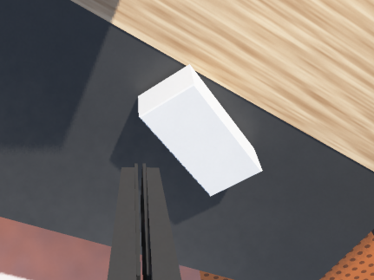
If the gripper were to line up with the block, would it shift left or right?
(A) right
(B) left
-> A
How far forward of the tool tip is the block, along the tool axis?
(A) 5.9 in
(B) 11.4 in
(C) 21.8 in
(D) 3.1 in
-> A
